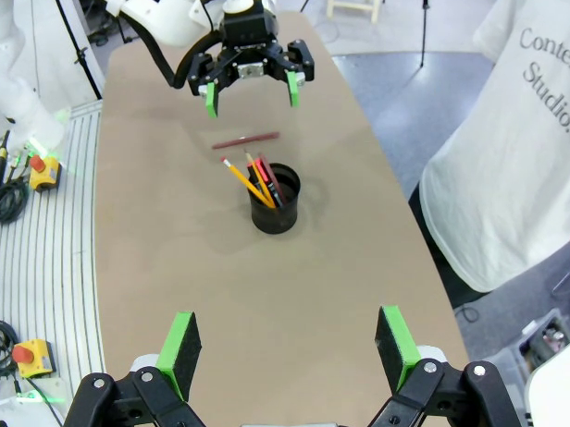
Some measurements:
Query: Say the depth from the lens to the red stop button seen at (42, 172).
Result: 741 millimeters
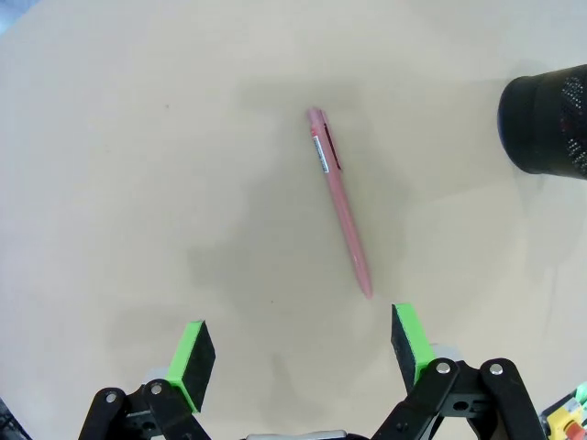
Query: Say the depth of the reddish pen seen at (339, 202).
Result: 228 millimeters
